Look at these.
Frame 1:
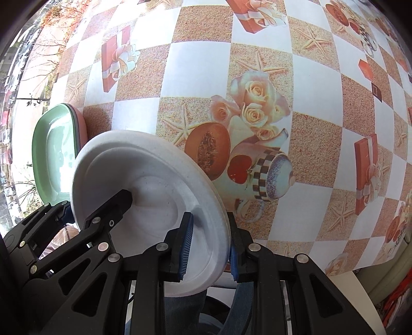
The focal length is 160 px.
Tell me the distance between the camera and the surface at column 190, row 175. 7.1 cm
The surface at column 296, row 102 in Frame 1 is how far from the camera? 7.5 cm
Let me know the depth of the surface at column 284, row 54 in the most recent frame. 6.9 cm
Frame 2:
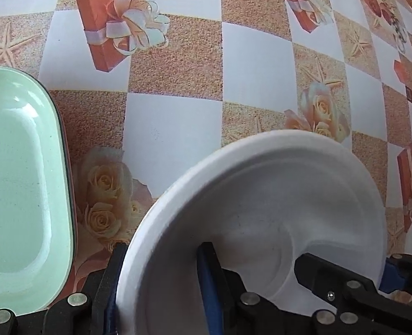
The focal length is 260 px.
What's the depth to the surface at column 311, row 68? 21.2 cm
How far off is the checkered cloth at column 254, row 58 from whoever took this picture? 19.4 cm
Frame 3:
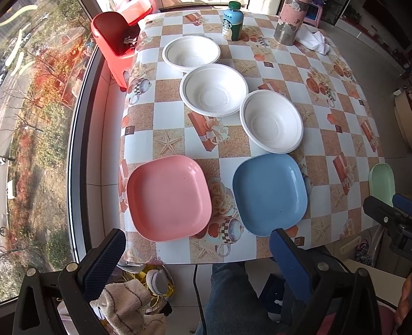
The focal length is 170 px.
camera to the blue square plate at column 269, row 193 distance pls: 31.2 cm
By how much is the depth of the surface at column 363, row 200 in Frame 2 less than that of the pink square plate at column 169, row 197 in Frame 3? 19.2 cm
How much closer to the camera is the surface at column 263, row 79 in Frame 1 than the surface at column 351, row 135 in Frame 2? 14.8 cm
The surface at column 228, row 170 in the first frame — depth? 9.0 cm
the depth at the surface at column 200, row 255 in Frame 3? 28.9 cm
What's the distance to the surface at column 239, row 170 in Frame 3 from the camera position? 31.1 cm
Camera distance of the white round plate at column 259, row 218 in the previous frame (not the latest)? 12.6 cm
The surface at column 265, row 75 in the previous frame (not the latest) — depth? 19.6 cm
